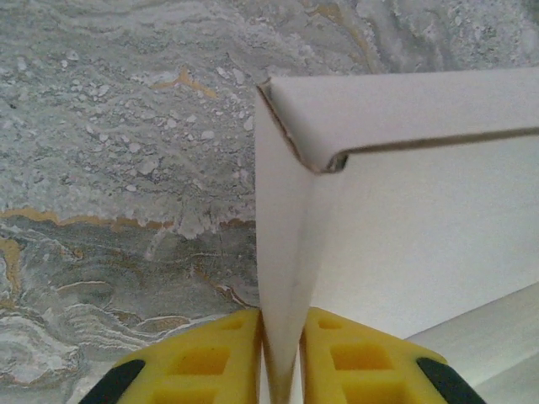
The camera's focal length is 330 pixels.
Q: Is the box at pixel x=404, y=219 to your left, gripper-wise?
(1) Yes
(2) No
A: 2
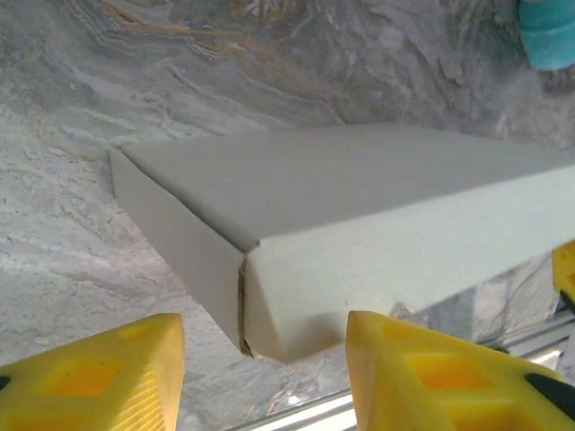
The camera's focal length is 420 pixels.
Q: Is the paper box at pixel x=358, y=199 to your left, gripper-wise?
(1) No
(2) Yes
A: 1
